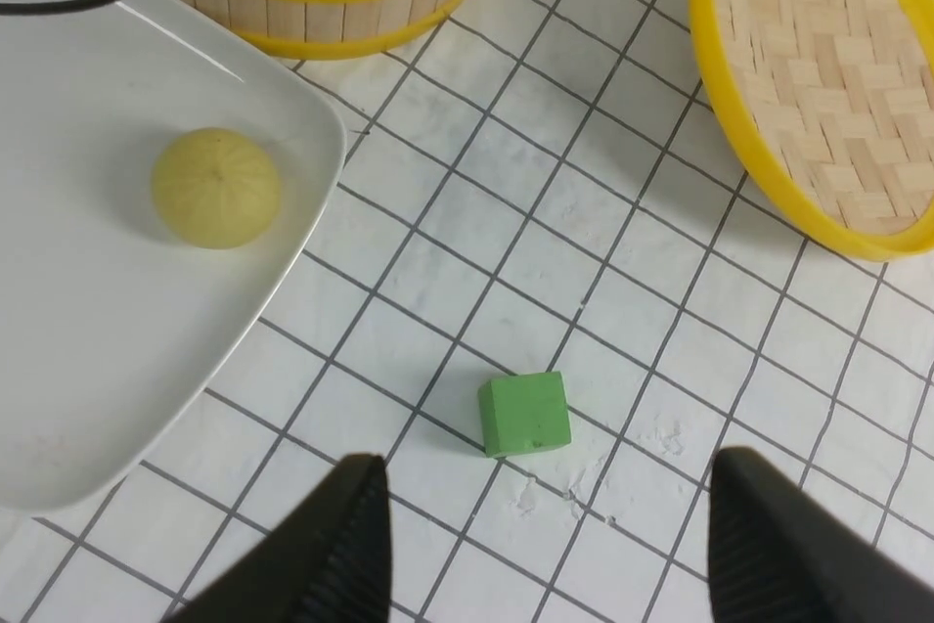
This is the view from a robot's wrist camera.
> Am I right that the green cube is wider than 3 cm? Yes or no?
Yes
